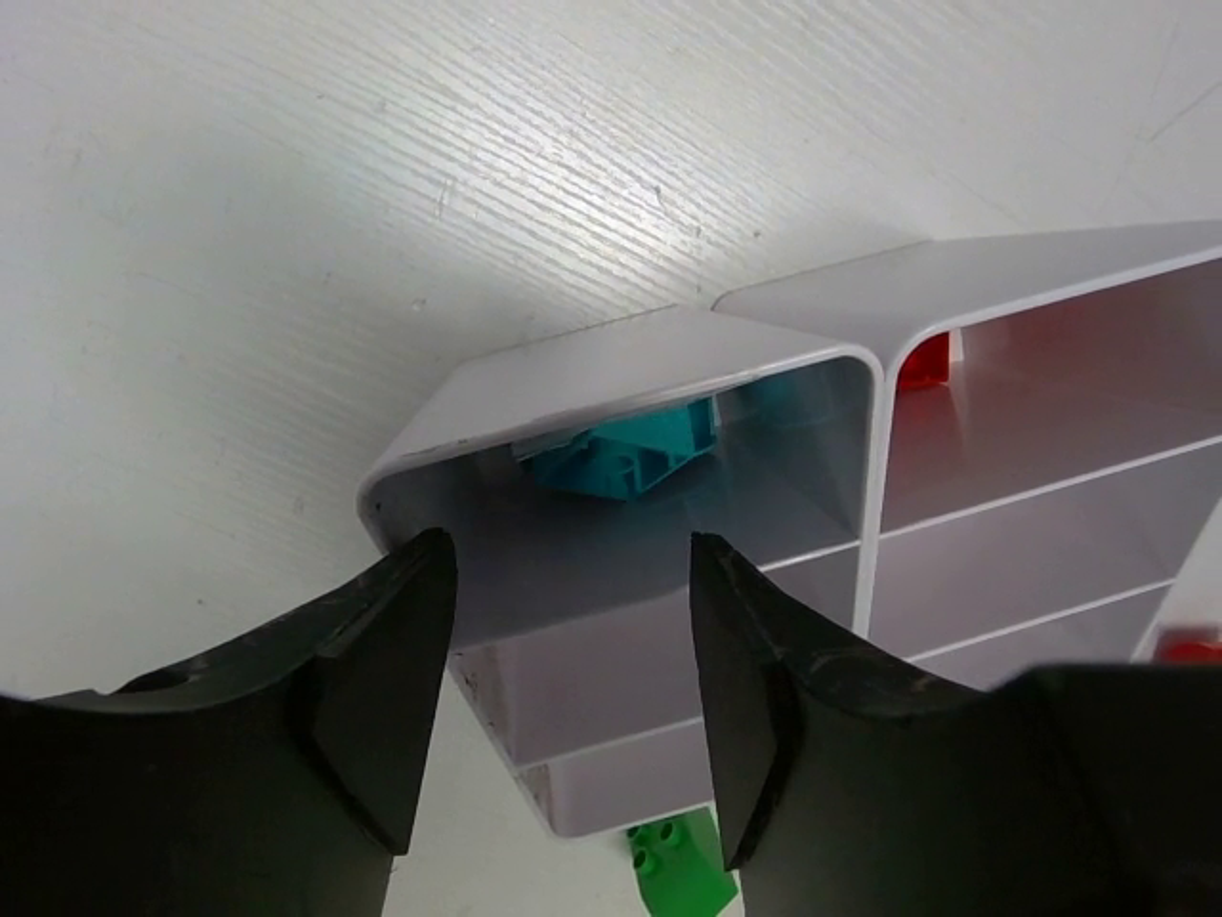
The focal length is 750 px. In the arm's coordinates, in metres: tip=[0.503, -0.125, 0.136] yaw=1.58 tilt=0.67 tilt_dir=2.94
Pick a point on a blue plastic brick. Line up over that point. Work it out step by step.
Blue plastic brick: at (617, 459)
Going straight down, the gripper lands at: (544, 478)
Offset right in the image ≈ 0.018 m
Offset up in the image ≈ 0.007 m
Image right, in the arm's axes = (cos(yaw), sin(yaw)) = (cos(1.58), sin(1.58)) = (-0.009, 1.000)
Image up, in the arm's axes = (-sin(yaw), cos(yaw)) = (-1.000, -0.009)
Move = offset right × image right + offset up × image up = 0.018 × (-0.009, 1.000) + 0.007 × (-1.000, -0.009) = (-0.007, 0.018) m
Goal = tip + move = (0.503, -0.125) + (-0.007, 0.018) = (0.496, -0.107) m
Length of the move = √((-0.007)² + 0.018²) = 0.019 m
Lined up before moving (within 0.02 m)? 0.019 < 0.02, so yes
